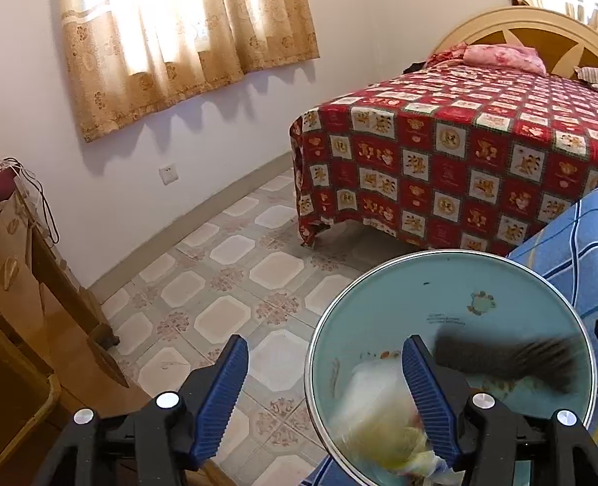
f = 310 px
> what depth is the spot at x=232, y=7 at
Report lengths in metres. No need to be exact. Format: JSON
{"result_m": 1.23}
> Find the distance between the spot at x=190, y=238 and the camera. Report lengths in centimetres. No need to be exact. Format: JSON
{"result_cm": 157}
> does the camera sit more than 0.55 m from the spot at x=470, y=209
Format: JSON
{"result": true}
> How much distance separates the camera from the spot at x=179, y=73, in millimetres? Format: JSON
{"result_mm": 1231}
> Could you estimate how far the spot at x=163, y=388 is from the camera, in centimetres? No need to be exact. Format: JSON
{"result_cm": 86}
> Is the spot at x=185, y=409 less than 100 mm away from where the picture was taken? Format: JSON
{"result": true}
